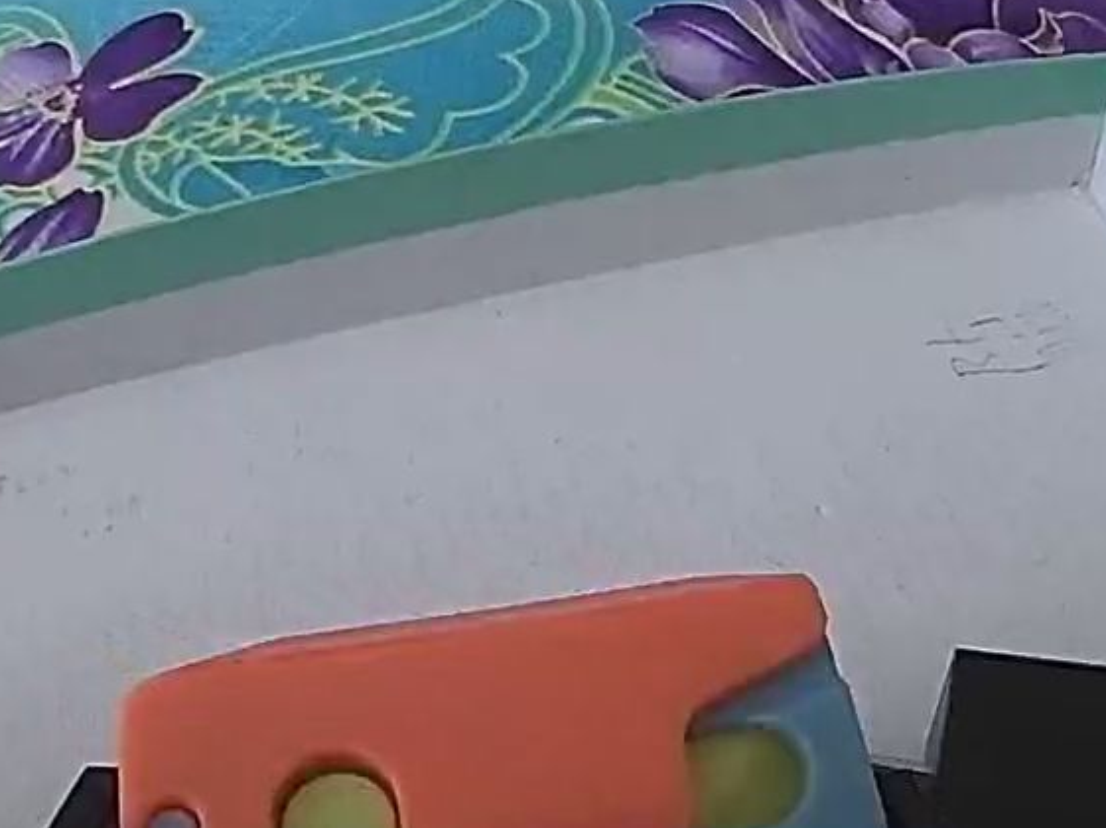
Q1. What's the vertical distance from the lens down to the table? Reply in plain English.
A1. It's 15.7cm up.

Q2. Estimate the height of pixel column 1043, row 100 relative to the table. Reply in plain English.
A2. Its height is 2.3cm.

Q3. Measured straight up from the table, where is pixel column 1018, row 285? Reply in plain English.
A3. It's 0.0cm up.

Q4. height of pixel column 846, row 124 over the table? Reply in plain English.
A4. Its height is 2.2cm.

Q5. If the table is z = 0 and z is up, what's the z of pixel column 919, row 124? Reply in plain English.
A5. Its height is 2.0cm.

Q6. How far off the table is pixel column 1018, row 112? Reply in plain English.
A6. It's 2.0cm up.

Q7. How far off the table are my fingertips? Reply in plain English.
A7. The tips are 3.0cm up.

